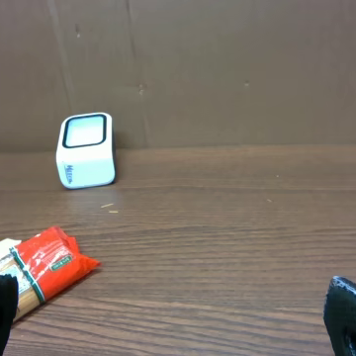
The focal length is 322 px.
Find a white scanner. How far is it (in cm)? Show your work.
Position in the image: (85, 149)
Endpoints: (57, 153), (113, 148)
Size in pixels = √((113 - 57)² + (153 - 148)²) = 56 px
Physical size ≈ 9.0 cm
Depth = focal length · physical size / size in pixels = 322 · 9.0 / 56 = 51.8 cm
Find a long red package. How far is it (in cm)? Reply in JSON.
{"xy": [53, 262], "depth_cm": 32.5}
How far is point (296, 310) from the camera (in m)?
0.287
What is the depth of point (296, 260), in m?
0.340
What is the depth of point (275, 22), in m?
0.517
